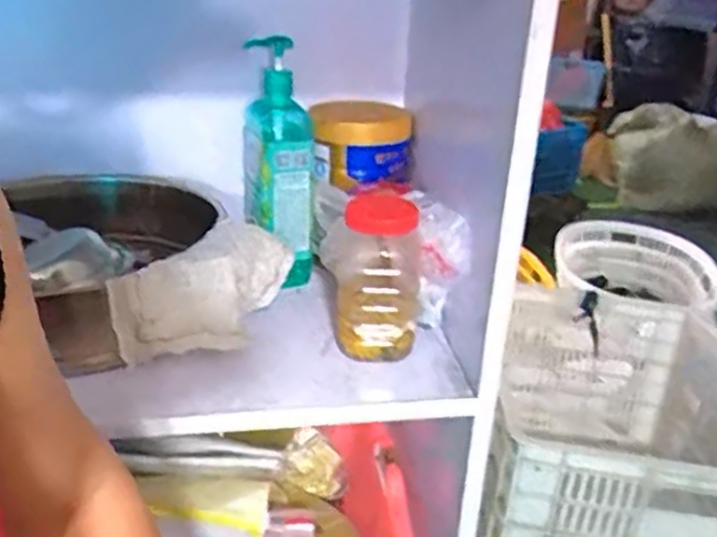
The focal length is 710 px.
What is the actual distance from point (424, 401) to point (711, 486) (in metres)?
0.385

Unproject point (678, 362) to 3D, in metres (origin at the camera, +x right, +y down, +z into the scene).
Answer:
(0.593, 0.174, 1.320)

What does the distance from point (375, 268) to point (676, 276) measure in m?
2.140

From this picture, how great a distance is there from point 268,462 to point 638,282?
6.711 ft

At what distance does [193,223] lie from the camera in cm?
90.4

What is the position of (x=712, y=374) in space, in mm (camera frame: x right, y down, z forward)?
(610, 182, 1226)

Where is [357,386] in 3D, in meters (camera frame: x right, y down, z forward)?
(-0.001, 0.115, 0.693)

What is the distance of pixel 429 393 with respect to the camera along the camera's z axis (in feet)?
2.253

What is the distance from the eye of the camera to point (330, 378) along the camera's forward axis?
0.704 m

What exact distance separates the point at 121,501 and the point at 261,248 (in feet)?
1.188

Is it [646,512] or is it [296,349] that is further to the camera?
[646,512]

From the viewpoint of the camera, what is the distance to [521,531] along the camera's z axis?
844mm

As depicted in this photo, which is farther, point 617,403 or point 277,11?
point 617,403

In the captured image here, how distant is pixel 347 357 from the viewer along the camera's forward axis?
0.733 metres

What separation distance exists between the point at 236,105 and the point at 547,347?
82.9cm

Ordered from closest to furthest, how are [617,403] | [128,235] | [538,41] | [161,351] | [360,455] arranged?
[538,41] → [161,351] → [128,235] → [360,455] → [617,403]

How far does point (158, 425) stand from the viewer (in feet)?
2.093

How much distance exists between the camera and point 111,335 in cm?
66.2

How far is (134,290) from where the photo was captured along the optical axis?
665 millimetres

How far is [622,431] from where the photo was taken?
4.723ft

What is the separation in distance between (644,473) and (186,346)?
0.530 m

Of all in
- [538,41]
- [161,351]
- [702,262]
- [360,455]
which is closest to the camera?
[538,41]

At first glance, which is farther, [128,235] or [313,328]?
[128,235]
